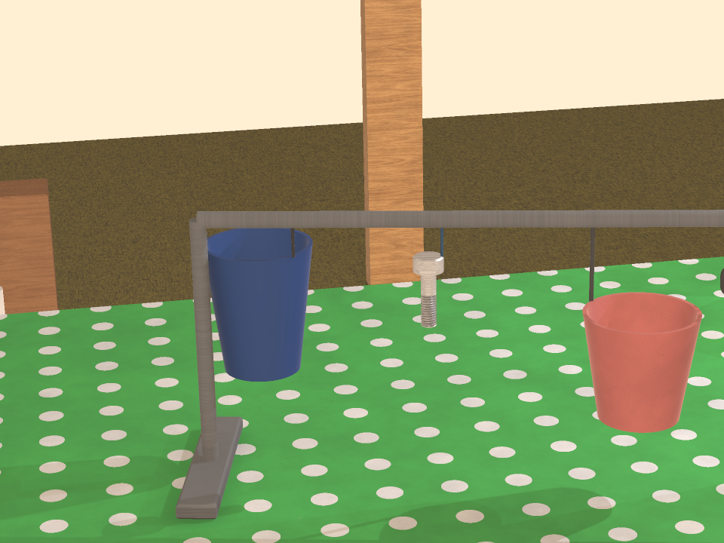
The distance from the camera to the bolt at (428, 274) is 4.2 feet.
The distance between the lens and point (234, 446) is 4.5 feet.
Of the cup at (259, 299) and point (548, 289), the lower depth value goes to the cup at (259, 299).
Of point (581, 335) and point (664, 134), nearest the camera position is point (581, 335).
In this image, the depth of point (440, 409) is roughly 4.8 feet.
